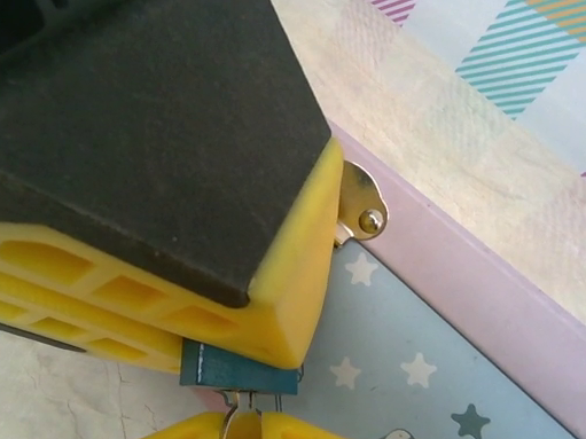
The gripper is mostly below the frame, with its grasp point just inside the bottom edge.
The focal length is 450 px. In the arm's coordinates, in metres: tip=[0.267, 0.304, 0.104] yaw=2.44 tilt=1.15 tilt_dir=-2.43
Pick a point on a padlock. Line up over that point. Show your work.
Padlock: at (237, 367)
Spot straight below the gripper: (241, 437)
Offset right in the image ≈ -0.008 m
Offset up in the image ≈ 0.005 m
Image right, in the arm's axes = (cos(yaw), sin(yaw)) = (cos(2.44), sin(2.44)) = (-0.764, 0.645)
Image up, in the arm's axes = (-sin(yaw), cos(yaw)) = (-0.645, -0.764)
Move = offset right * image right + offset up * image up = -0.008 * (-0.764, 0.645) + 0.005 * (-0.645, -0.764) = (0.003, -0.009) m
New position = tip + move = (0.267, 0.304) + (0.003, -0.009) = (0.270, 0.295) m
Length of the move = sqrt(0.003^2 + (-0.009)^2) = 0.009 m
Lined up before the move (within 0.02 m)? 0.009 < 0.02, so yes
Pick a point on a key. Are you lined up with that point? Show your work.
Key: at (235, 424)
Spot straight below the gripper: (241, 437)
Offset right in the image ≈ -0.005 m
Offset up in the image ≈ -0.002 m
Image right, in the arm's axes = (cos(yaw), sin(yaw)) = (cos(2.44), sin(2.44)) = (-0.764, 0.645)
Image up, in the arm's axes = (-sin(yaw), cos(yaw)) = (-0.645, -0.764)
Move = offset right * image right + offset up * image up = -0.005 * (-0.764, 0.645) + (-0.002) * (-0.645, -0.764) = (0.005, -0.002) m
New position = tip + move = (0.267, 0.304) + (0.005, -0.002) = (0.272, 0.302) m
Length of the move = sqrt(0.005^2 + (-0.002)^2) = 0.005 m
Lined up (within 0.02 m)? 0.005 < 0.02, so yes
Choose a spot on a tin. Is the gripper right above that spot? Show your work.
Tin: at (423, 381)
Spot straight below the gripper: (241, 437)
Offset right in the image ≈ 0.033 m
Offset up in the image ≈ 0.009 m
Image right, in the arm's axes = (cos(yaw), sin(yaw)) = (cos(2.44), sin(2.44)) = (-0.764, 0.645)
Image up, in the arm's axes = (-sin(yaw), cos(yaw)) = (-0.645, -0.764)
Move = offset right * image right + offset up * image up = 0.033 * (-0.764, 0.645) + 0.009 * (-0.645, -0.764) = (-0.031, 0.014) m
New position = tip + move = (0.267, 0.304) + (-0.031, 0.014) = (0.236, 0.318) m
Length of the move = sqrt((-0.031)^2 + 0.014^2) = 0.034 m
Lined up (within 0.02 m)? 0.034 >= 0.02, so no
